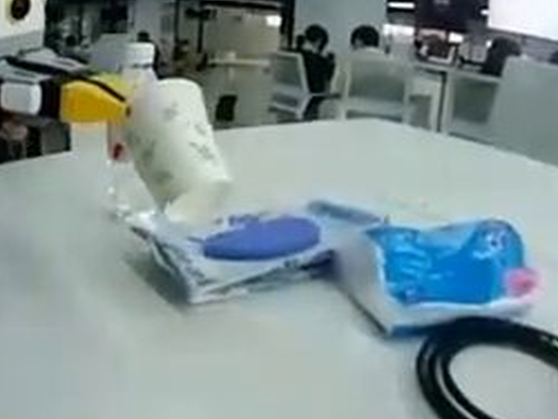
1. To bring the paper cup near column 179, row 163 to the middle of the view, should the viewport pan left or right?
left
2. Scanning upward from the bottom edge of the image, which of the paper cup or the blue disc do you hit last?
the paper cup
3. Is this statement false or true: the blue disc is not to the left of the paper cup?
true
